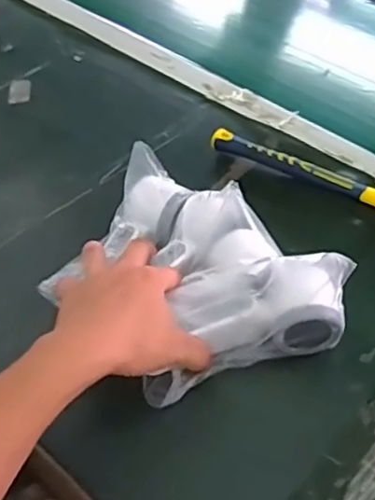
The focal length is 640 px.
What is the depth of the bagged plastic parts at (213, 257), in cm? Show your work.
Opposite edges: (151, 148), (153, 408)
True size ≈ 21.4 cm
Size in pixels = sqrt((153 - 151)^2 + (408 - 148)^2) = 260 px
Distance = focal length * true size / size in pixels = 640 * 21.4 / 260 = 52.7 cm
